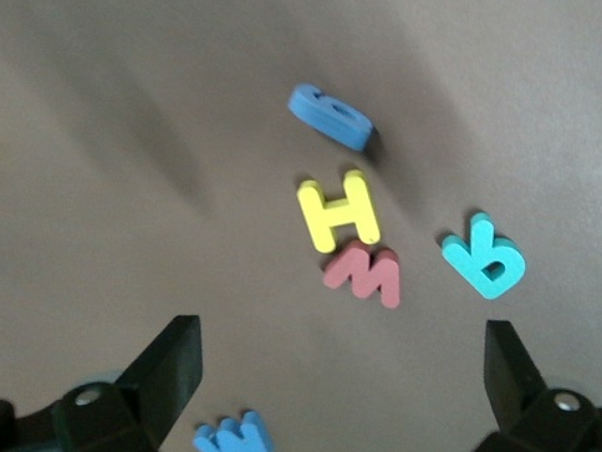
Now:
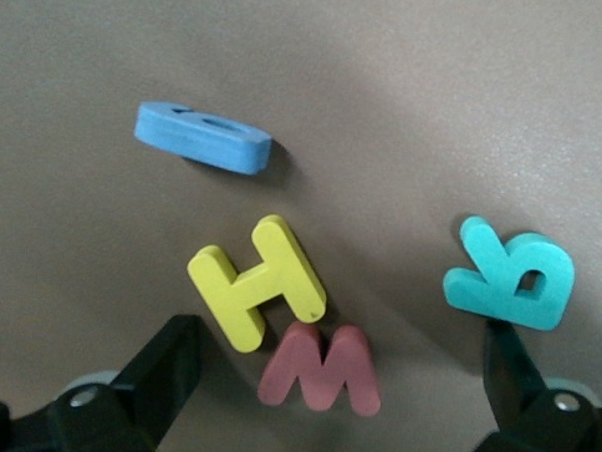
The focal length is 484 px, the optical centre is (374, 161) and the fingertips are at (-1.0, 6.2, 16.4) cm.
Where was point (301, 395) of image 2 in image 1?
[351, 286]
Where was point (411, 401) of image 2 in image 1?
[418, 305]
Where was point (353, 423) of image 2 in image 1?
[378, 311]
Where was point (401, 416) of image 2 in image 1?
[411, 312]
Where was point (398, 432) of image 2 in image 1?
[405, 322]
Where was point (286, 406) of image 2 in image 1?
[338, 290]
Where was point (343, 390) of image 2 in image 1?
[378, 289]
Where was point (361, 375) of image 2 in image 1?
[391, 282]
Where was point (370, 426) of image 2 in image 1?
[388, 314]
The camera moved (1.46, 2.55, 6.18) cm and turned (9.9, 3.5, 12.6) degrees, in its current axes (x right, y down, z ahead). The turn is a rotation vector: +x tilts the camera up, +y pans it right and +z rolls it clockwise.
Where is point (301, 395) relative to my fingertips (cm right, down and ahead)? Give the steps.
In image 1: (351, 286)
Lens distortion: small
Without the rotation = (351, 286) rotated by (-9.9, -3.5, -12.6) degrees = (358, 386)
Shift in x = 358 - 301 = 57 px
Pixels from centre = 358 - 374 = -16 px
Depth = (focal length × move right - pixels from centre × move ahead) / shift = (484 × 1.46 - (-16) × 6.18) / 57 = (706.64 - (-98.88)) / 57 = 805.52 / 57 = 14.1 cm
Right of the camera = (x - centre x) × depth / focal length = (301 - 374) × 14.1 / 484 = -2.1 cm
Down from the camera = (y - centre y) × depth / focal length = (395 - 161) × 14.1 / 484 = 6.8 cm
Offset = (right, down, depth) - fingertips = (-2.1, 6.8, 14.1) - (-1.0, 6.2, 16.4) = (-1.1, 0.6, -2.3) cm
Would closing now pinch that exact spot? yes
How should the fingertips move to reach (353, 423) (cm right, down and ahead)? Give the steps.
In image 1: (378, 311)
Lens distortion: small
Without the rotation = (378, 311) rotated by (-9.9, -3.5, -12.6) degrees = (392, 406)
Shift in x = 392 - 353 = 39 px
Pixels from centre = 392 - 374 = 18 px
Depth = (focal length × move right - pixels from centre × move ahead) / shift = (484 × 1.46 - 18 × 6.18) / 39 = (706.64 - 111.24) / 39 = 595.4 / 39 = 15.3 cm
Right of the camera = (x - centre x) × depth / focal length = (353 - 374) × 15.3 / 484 = -0.7 cm
Down from the camera = (y - centre y) × depth / focal length = (423 - 161) × 15.3 / 484 = 8.3 cm
Offset = (right, down, depth) - fingertips = (-0.7, 8.3, 15.3) - (-1.0, 6.2, 16.4) = (0.3, 2.1, -1.1) cm
Would closing now pinch that exact spot? no
